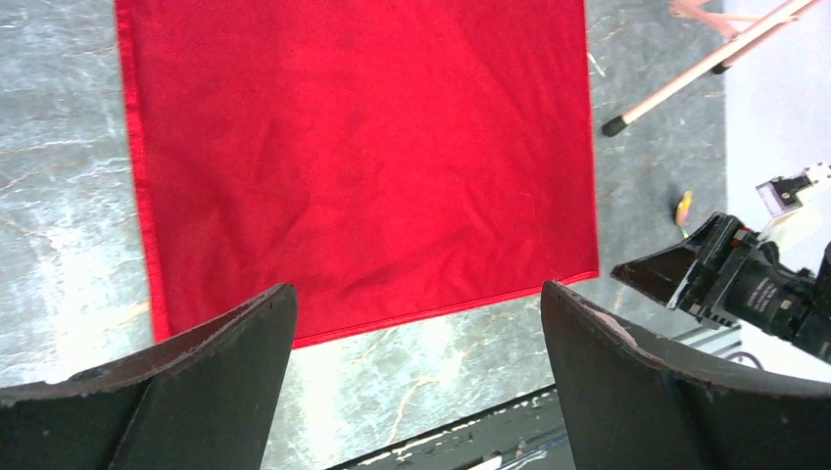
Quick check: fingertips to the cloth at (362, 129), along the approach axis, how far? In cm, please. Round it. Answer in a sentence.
The gripper's remaining advance to be level with the cloth at (362, 129) is 22 centimeters.
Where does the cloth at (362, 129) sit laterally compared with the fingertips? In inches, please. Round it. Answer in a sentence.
The horizontal offset in the image from the tool tip to the cloth at (362, 129) is 2 inches left.
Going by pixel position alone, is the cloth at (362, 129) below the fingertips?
No.
